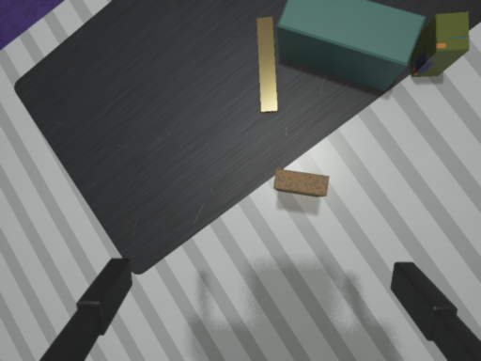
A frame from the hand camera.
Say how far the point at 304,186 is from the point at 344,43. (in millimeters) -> 107 mm
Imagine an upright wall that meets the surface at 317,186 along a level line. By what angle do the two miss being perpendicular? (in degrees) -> 0 degrees
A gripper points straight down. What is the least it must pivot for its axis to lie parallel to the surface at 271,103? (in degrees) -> 90 degrees
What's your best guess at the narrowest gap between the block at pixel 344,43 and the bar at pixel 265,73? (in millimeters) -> 4 mm
